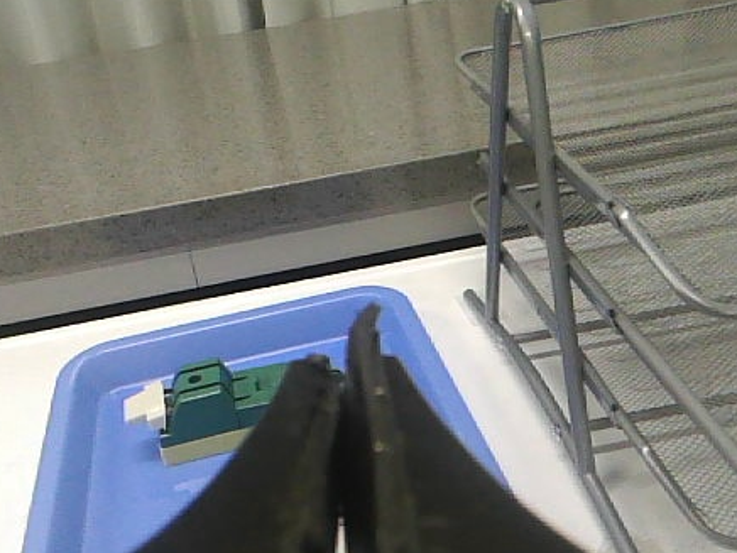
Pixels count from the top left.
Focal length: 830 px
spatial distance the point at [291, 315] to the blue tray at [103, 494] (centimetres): 18.5
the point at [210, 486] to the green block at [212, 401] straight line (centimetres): 45.5
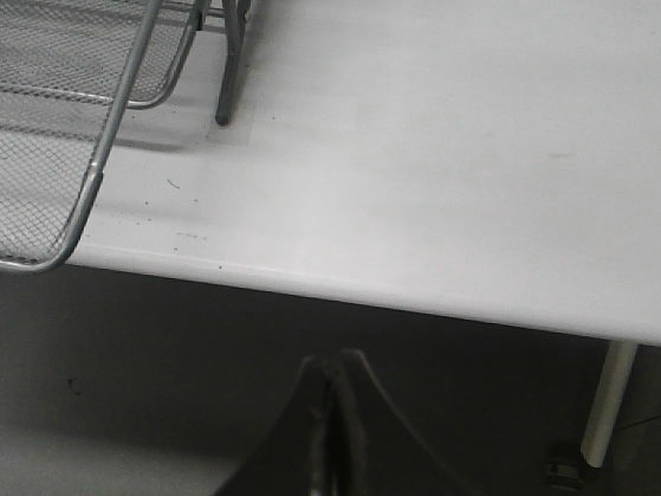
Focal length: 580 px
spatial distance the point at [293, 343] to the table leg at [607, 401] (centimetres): 50.6
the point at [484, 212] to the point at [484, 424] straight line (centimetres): 69.3
